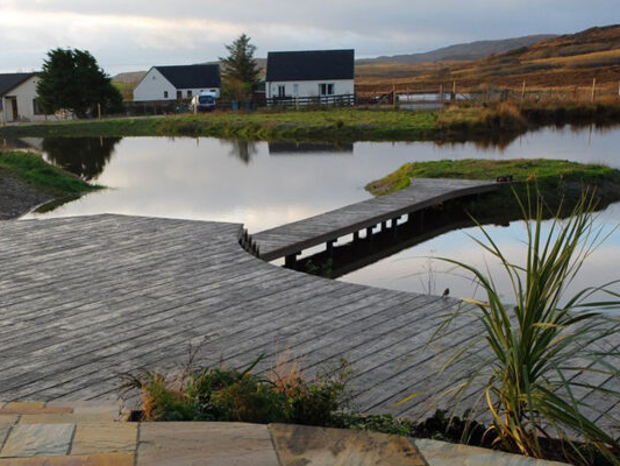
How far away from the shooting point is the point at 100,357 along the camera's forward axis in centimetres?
438

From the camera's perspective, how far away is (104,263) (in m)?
6.69

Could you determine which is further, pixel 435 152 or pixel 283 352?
pixel 435 152

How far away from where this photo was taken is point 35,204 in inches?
590

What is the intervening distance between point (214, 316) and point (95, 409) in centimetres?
204

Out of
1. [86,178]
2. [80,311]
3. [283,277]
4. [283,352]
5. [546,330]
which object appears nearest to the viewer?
[546,330]

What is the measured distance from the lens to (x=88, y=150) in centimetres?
2735

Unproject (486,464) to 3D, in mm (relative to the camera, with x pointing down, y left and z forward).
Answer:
(827, -634, 2606)

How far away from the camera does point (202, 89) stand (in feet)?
189

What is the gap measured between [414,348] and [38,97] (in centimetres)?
4352

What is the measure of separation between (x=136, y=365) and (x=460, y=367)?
187 centimetres

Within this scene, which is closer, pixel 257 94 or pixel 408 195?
pixel 408 195

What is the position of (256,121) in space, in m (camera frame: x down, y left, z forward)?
(-5.16, 2.49, 33.94)

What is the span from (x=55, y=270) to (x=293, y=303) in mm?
2313

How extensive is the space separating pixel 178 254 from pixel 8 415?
4145 millimetres

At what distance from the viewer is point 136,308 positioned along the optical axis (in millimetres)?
5355

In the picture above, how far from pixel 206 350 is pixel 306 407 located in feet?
5.17

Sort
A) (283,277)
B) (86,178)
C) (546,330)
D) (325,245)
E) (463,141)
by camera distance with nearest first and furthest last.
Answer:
(546,330) → (283,277) → (325,245) → (86,178) → (463,141)

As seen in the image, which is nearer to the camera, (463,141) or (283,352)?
(283,352)

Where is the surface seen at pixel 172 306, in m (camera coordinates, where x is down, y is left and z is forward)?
(0.54, 1.01, 5.39)

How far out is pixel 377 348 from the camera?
179 inches

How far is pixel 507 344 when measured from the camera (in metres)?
2.80

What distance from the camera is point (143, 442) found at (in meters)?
2.61
